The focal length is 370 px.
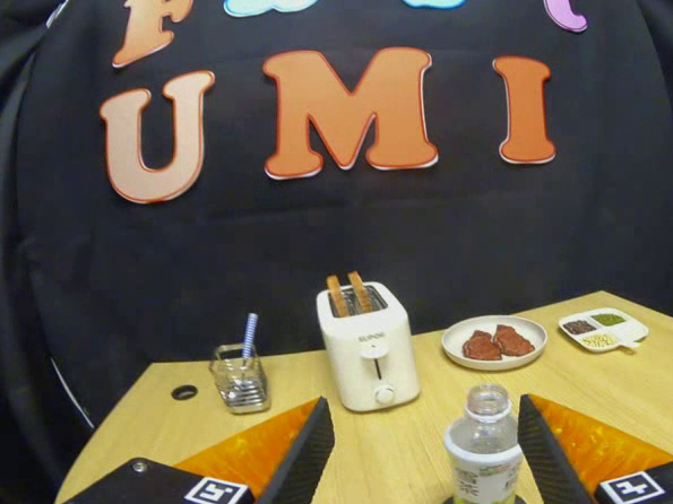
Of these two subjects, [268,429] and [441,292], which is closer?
[268,429]

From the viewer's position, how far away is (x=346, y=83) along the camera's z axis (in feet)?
2.286

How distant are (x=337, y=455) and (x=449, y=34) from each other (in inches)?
37.69

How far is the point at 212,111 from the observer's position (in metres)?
0.690

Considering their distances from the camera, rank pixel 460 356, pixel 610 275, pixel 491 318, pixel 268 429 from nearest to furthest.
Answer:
pixel 268 429 → pixel 460 356 → pixel 491 318 → pixel 610 275

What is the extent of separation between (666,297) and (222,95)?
1450mm

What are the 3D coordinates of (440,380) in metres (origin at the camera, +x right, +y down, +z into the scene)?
(0.155, 0.234, 0.536)

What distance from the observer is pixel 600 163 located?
2.549ft

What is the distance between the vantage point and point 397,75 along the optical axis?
2.280 ft

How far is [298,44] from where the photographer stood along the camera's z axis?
26.75 inches

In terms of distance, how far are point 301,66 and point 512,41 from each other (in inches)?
20.89

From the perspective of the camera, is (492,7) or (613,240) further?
(613,240)

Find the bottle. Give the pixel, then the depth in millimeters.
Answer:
(482, 460), 186 millimeters

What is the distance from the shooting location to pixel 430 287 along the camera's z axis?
770mm

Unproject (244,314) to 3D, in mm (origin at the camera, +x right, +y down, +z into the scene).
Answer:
(-198, 148, 759)

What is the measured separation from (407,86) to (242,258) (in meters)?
0.529

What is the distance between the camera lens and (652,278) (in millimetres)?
842

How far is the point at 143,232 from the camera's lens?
0.723m
